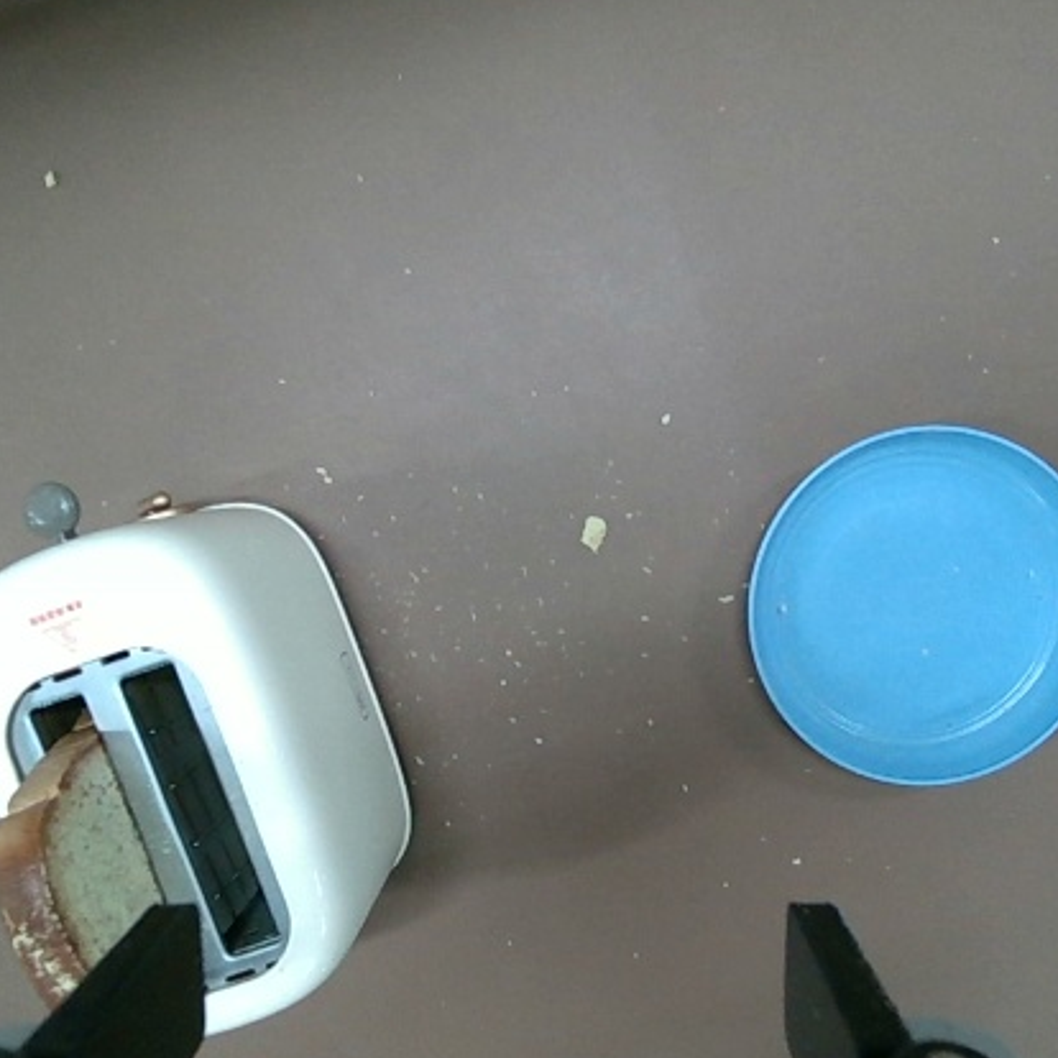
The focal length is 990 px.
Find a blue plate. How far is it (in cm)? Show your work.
Position in the image: (928, 578)
Edge pixels: (928, 428), (928, 783)
Span in the image = 783 - 428 = 355 px
Physical span ≈ 19.8 cm
Distance from the camera = focal length * physical span / span in the image = 990 * 19.8 / 355 = 55.2 cm
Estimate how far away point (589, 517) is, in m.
0.56
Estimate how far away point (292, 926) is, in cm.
41.5
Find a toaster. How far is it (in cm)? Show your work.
Position in the image: (185, 627)
Edge pixels: (100, 530), (283, 1004)
Span in the image = sqrt((283 - 100)^2 + (1004 - 530)^2) = 508 px
Physical span ≈ 21.5 cm
Distance from the camera = focal length * physical span / span in the image = 990 * 21.5 / 508 = 41.9 cm
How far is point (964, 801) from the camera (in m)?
0.57
